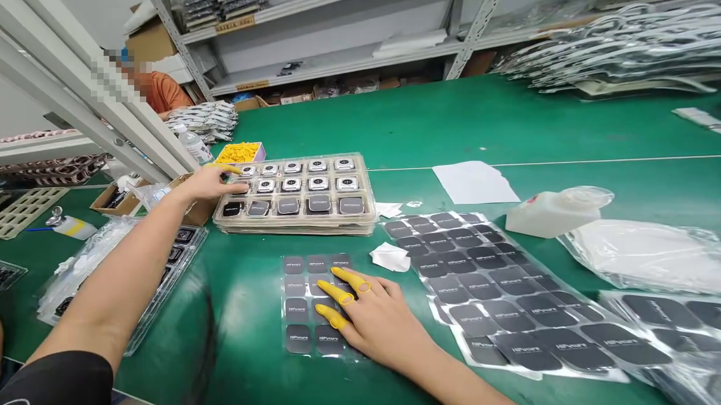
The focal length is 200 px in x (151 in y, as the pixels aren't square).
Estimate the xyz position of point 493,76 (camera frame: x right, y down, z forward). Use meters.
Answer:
(0.403, -0.568, 0.981)

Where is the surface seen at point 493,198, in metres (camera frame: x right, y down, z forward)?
(0.224, -0.008, 0.523)

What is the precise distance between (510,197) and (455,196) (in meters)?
0.08

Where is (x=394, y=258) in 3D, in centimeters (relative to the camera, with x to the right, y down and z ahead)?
(5.0, 12.1, 38.5)

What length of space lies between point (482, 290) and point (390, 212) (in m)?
0.20

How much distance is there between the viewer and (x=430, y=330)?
12.92 inches

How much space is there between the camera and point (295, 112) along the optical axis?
93.8 centimetres

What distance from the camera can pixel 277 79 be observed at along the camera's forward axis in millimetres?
1501

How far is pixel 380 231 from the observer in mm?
434

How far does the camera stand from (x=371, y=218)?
370 mm

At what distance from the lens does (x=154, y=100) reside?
73.2 centimetres

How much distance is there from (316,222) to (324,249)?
7.7 centimetres

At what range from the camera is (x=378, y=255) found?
0.38 meters

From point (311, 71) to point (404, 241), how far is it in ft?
5.84

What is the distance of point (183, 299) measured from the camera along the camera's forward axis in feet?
0.90

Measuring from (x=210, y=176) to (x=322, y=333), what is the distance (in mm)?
377

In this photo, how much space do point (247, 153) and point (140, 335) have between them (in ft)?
1.82

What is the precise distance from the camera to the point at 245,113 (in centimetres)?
106.8
